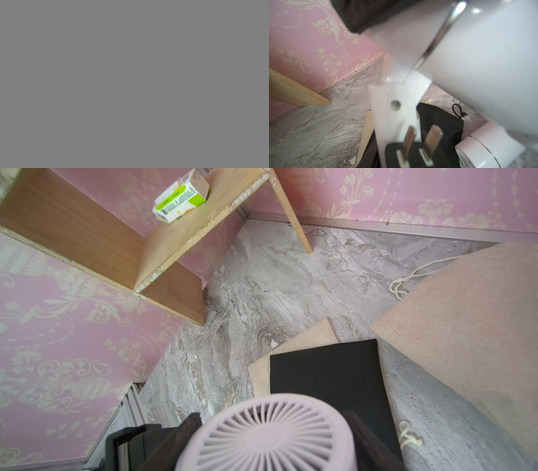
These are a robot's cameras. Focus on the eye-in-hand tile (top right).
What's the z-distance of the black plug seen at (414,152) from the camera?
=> About 2 inches.
